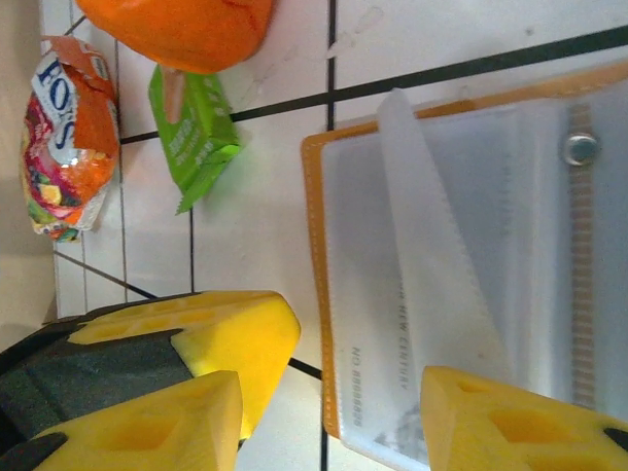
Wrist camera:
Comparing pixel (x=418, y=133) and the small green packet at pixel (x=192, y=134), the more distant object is the small green packet at pixel (x=192, y=134).
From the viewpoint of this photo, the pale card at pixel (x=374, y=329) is 11.5 centimeters away.
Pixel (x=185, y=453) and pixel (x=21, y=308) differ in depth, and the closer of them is pixel (x=185, y=453).
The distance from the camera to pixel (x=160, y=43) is 13.6 centimeters.
